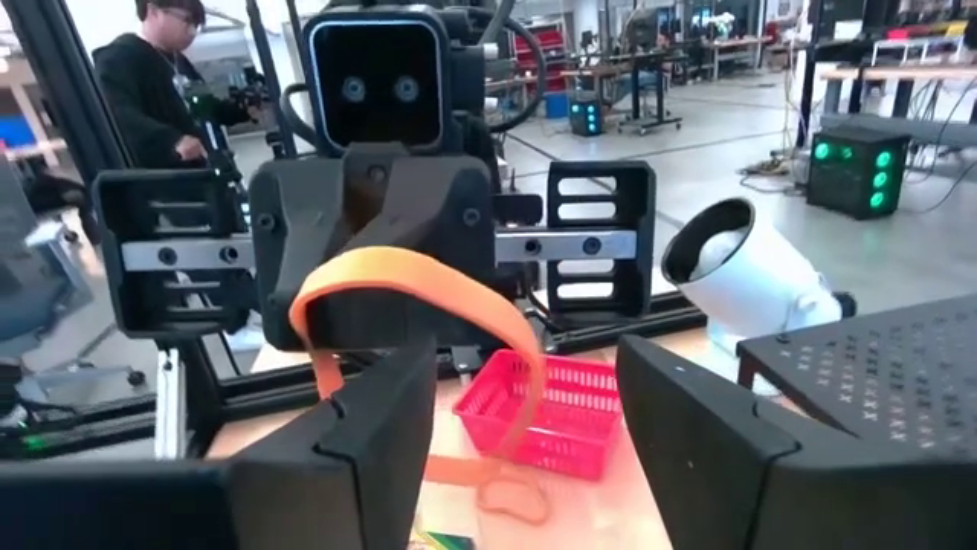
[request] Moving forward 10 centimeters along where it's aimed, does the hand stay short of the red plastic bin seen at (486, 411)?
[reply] yep
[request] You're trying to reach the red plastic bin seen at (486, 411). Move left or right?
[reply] To line up with the red plastic bin seen at (486, 411), the gripper must shift left.
